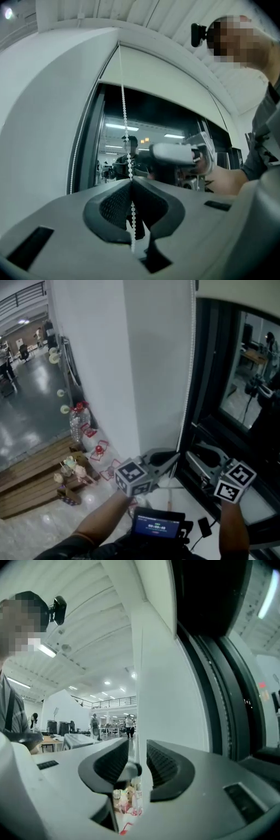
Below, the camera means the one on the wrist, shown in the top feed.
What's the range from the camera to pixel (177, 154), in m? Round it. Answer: 0.14 metres or so.
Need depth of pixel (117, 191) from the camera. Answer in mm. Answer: Around 71 millimetres.
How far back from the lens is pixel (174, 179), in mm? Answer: The depth is 173 millimetres.
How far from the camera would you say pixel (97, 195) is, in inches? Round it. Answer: Looks like 2 inches.
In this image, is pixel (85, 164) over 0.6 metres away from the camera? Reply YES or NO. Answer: NO.
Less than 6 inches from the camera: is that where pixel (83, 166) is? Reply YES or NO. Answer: NO.
